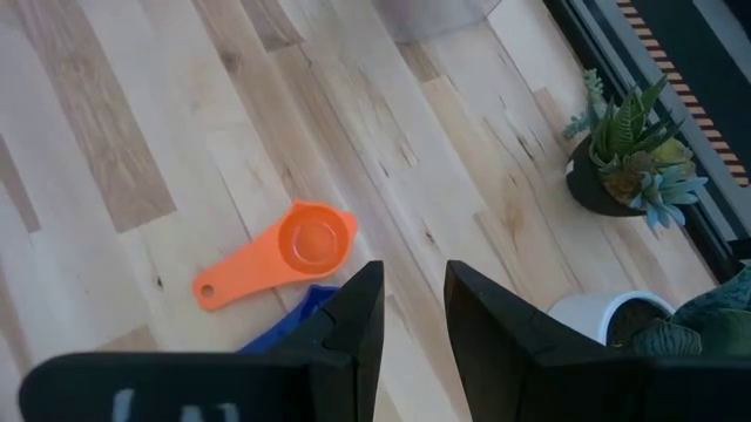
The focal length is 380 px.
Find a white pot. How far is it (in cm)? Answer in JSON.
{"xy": [582, 311], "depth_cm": 33.8}
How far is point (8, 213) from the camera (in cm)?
28.1
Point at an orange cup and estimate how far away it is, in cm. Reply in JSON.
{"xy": [298, 252], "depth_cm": 31.0}
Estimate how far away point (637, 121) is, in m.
0.333
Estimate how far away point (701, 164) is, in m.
1.657
